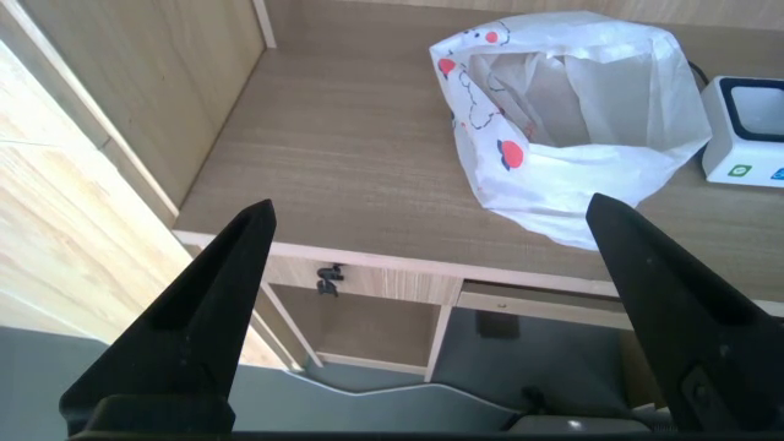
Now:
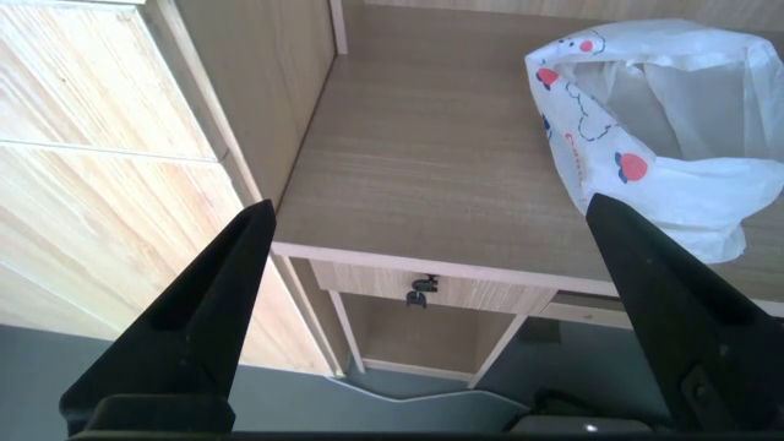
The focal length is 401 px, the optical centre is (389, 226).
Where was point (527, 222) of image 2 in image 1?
[428, 211]
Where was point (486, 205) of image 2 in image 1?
[390, 194]
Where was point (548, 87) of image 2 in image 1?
[446, 77]
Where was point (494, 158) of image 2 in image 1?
[405, 149]
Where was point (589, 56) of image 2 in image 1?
[498, 48]
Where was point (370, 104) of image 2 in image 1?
[290, 97]
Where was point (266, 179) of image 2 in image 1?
[168, 169]
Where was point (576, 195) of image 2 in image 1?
[474, 184]
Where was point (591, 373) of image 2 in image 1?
[547, 366]
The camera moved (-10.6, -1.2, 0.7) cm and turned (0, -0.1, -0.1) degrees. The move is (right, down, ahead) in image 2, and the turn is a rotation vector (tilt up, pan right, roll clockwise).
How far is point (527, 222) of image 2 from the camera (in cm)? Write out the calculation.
In image 1: (428, 211)
Lens distortion: small
Corrected for the turn = (428, 211) rotated by (0, 0.1, 0.1) degrees = (429, 211)
Shift in x = 429 - 527 = -98 px
Pixels from centre = 429 - 389 = 40 px
Depth = (focal length * move right - pixels from centre * move ahead) / shift = (401 * (-10.6) - 40 * 0.7) / (-98) = (-4250.6 - 28) / (-98) = -4278.6 / (-98) = 43.7 cm
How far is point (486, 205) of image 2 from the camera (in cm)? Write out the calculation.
In image 1: (390, 194)
Lens distortion: small
Corrected for the turn = (390, 194) rotated by (0, 0.1, 0.1) degrees = (391, 194)
Shift in x = 391 - 486 = -95 px
Pixels from centre = 391 - 389 = 2 px
Depth = (focal length * move right - pixels from centre * move ahead) / shift = (401 * (-10.6) - 2 * 0.7) / (-95) = (-4250.6 - 1.4) / (-95) = -4252 / (-95) = 44.8 cm
